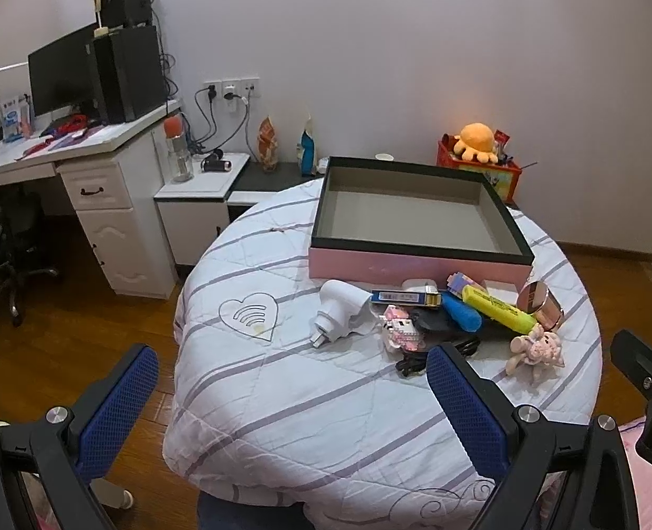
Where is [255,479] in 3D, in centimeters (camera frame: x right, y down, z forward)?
(-6.1, 20.5, 25.4)

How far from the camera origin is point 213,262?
402 millimetres

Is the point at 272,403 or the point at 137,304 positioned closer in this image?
the point at 272,403

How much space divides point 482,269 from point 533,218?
1496mm

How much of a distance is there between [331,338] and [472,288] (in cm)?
14.9

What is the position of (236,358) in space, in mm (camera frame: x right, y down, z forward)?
(-85, 92, 296)

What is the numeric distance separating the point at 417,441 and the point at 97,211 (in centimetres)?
120.5

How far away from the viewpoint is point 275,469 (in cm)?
22.8

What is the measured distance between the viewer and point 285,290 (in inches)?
14.46

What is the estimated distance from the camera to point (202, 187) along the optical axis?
44.09 inches

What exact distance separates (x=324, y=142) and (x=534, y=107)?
999 millimetres

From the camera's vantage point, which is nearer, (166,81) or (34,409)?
(34,409)

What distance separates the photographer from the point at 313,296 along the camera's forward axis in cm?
36.4

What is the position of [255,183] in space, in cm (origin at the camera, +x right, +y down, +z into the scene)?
(-27.4, -31.8, 121.8)

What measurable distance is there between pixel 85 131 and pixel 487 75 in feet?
5.37

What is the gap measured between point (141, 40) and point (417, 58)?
42.32 inches

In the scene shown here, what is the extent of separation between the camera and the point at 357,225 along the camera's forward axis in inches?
18.47

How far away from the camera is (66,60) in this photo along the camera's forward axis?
868mm

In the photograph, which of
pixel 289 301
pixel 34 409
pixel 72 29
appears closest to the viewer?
pixel 289 301

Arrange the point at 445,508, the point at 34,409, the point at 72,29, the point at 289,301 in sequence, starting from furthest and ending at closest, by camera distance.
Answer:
the point at 72,29, the point at 34,409, the point at 289,301, the point at 445,508

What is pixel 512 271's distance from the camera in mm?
352

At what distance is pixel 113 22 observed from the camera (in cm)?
71.5

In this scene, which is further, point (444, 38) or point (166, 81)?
point (166, 81)
